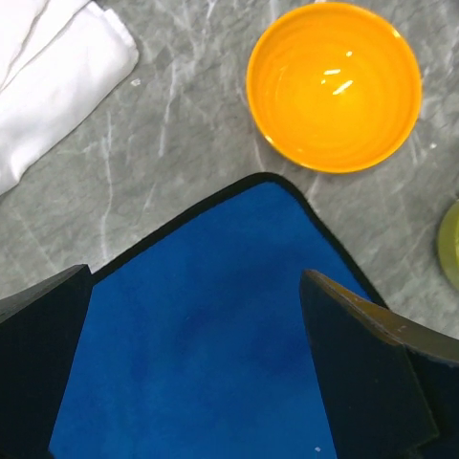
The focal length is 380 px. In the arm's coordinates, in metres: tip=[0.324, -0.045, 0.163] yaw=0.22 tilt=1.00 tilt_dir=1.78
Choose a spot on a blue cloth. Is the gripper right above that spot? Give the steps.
Blue cloth: at (194, 368)
Going straight down, the gripper lands at: (200, 277)
Error right in the image ≈ -0.003 m
Error up in the image ≈ -0.070 m
Image right, in the arm's axes = (cos(yaw), sin(yaw)) = (cos(0.22), sin(0.22)) = (0.976, 0.218)
Image up, in the arm's axes = (-sin(yaw), cos(yaw)) = (-0.218, 0.976)
Move = error right × image right + error up × image up = -0.003 × (0.976, 0.218) + (-0.070) × (-0.218, 0.976) = (0.012, -0.069) m
New position = tip + move = (0.324, -0.045) + (0.012, -0.069) = (0.336, -0.114) m
Length of the move = √(0.012² + (-0.069)²) = 0.070 m
Lined up (within 0.02 m)? 0.070 ≥ 0.02, so no
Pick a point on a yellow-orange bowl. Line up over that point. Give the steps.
Yellow-orange bowl: at (335, 91)
Going straight down, the gripper lands at: (200, 277)
Error right in the image ≈ 0.105 m
Error up in the image ≈ 0.149 m
Image right, in the arm's axes = (cos(yaw), sin(yaw)) = (cos(0.22), sin(0.22)) = (0.976, 0.218)
Image up, in the arm's axes = (-sin(yaw), cos(yaw)) = (-0.218, 0.976)
Move = error right × image right + error up × image up = 0.105 × (0.976, 0.218) + 0.149 × (-0.218, 0.976) = (0.070, 0.168) m
New position = tip + move = (0.324, -0.045) + (0.070, 0.168) = (0.394, 0.123) m
Length of the move = √(0.070² + 0.168²) = 0.182 m
Already lined up (within 0.02 m)? 0.182 ≥ 0.02, so no
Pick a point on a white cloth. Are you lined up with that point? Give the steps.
White cloth: at (5, 76)
Going straight down, the gripper lands at: (200, 277)
Error right in the image ≈ -0.158 m
Error up in the image ≈ 0.156 m
Image right, in the arm's axes = (cos(yaw), sin(yaw)) = (cos(0.22), sin(0.22)) = (0.976, 0.218)
Image up, in the arm's axes = (-sin(yaw), cos(yaw)) = (-0.218, 0.976)
Move = error right × image right + error up × image up = -0.158 × (0.976, 0.218) + 0.156 × (-0.218, 0.976) = (-0.188, 0.118) m
New position = tip + move = (0.324, -0.045) + (-0.188, 0.118) = (0.136, 0.073) m
Length of the move = √((-0.188)² + 0.118²) = 0.222 m
Lined up (within 0.02 m)? 0.222 ≥ 0.02, so no
